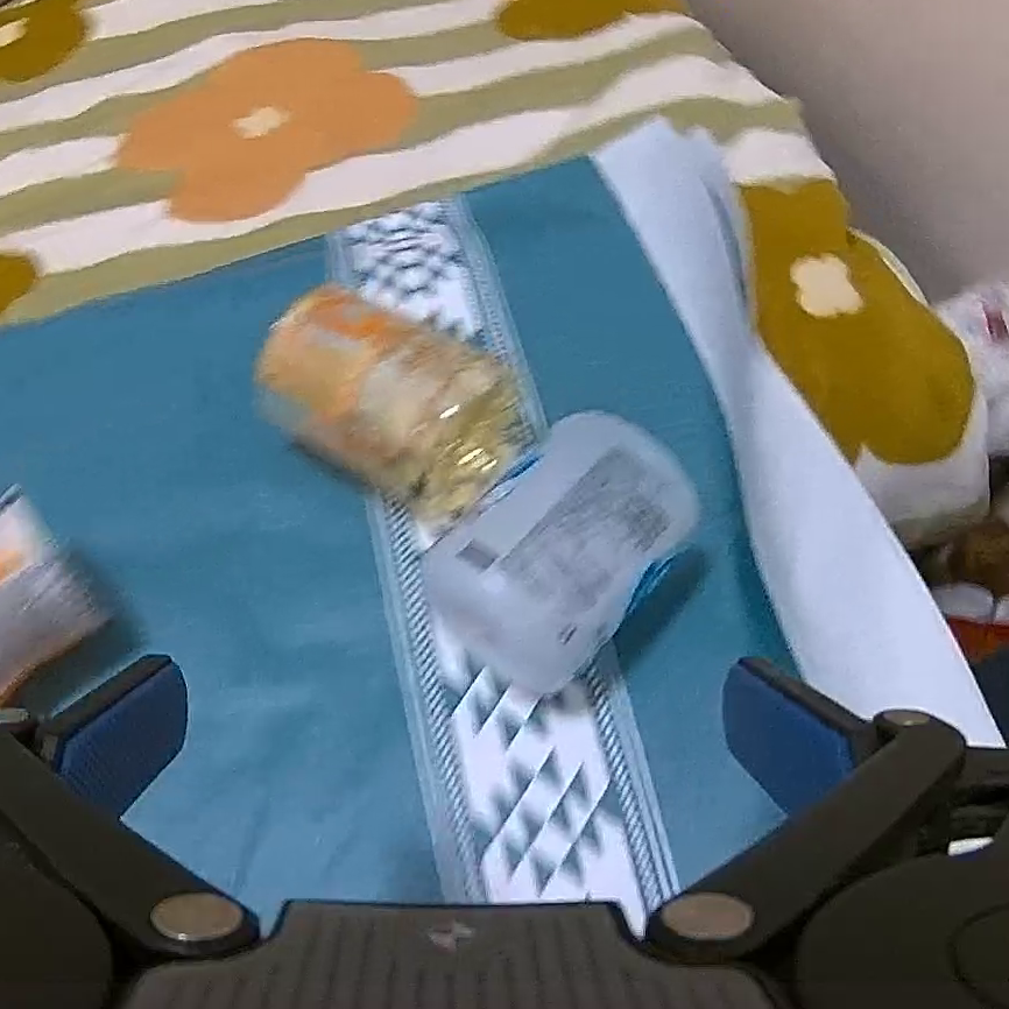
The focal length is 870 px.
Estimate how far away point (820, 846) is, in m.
0.07
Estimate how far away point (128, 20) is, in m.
0.85
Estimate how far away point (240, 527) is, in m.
0.31
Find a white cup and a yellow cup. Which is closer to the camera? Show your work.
White cup: pixel (564, 544), depth ≈ 23.2 cm
Yellow cup: pixel (402, 402), depth ≈ 27.0 cm
Comparison: 23.2 < 27.0
Closer: white cup
